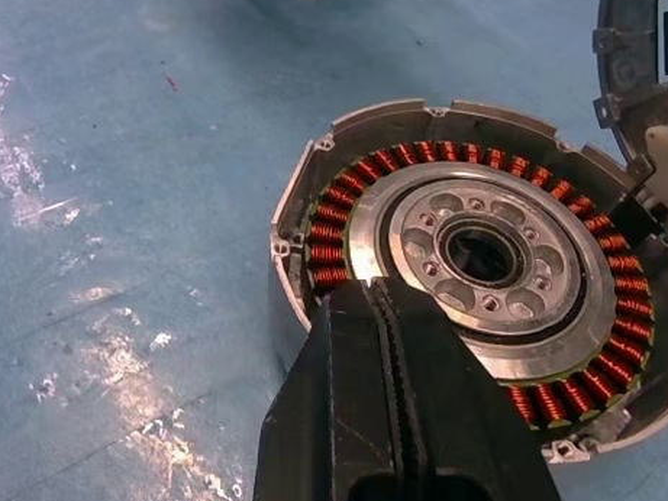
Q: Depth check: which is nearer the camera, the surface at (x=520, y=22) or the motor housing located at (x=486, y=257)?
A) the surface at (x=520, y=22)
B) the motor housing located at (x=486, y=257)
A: B
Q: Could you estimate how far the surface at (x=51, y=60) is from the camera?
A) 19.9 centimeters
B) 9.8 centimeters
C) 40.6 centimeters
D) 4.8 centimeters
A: A
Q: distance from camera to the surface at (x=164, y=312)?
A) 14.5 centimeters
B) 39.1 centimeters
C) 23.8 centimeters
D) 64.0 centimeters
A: A
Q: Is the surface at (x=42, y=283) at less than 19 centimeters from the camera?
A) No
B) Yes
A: B
